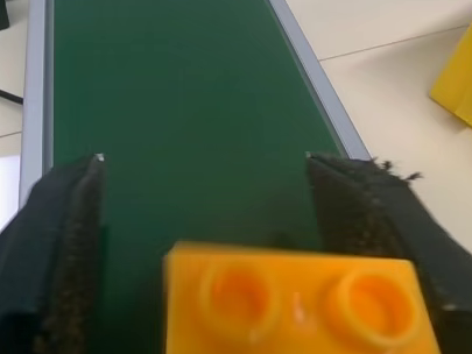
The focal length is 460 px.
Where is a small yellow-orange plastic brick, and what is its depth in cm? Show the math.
Pixel: (301, 319)
Endpoints: (166, 323), (430, 323)
Apparent span = 430 - 166 = 264 px
True span: about 3.6 cm
Depth = focal length * true span / apparent span = 460 * 3.6 / 264 = 6.3 cm
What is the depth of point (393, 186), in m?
0.081
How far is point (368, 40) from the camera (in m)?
0.272
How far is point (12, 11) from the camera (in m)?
0.287
